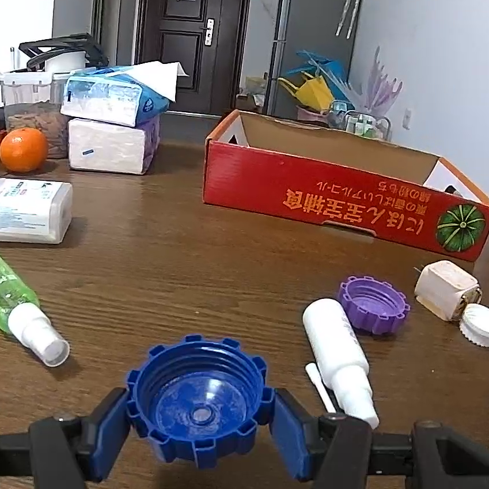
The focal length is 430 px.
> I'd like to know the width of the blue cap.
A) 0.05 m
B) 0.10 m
A
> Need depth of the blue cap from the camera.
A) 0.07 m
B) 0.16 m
B
